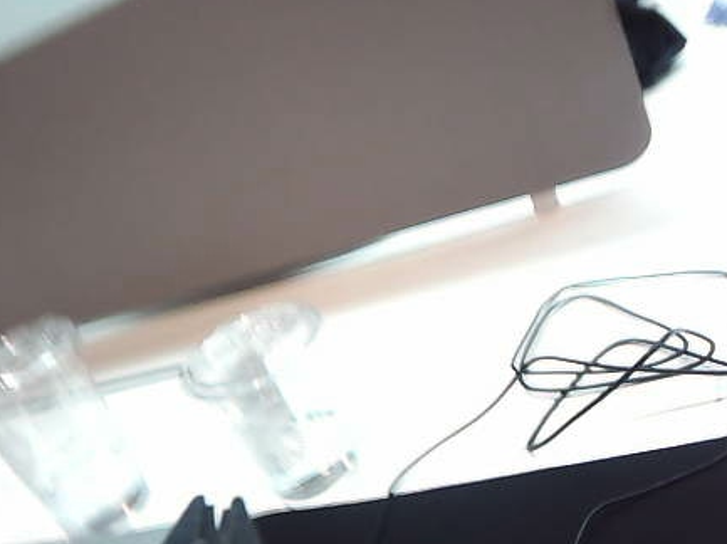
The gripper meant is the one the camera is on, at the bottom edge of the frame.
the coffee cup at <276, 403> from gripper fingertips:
0.36m
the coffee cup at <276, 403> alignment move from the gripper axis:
left 0.01m, down 0.24m
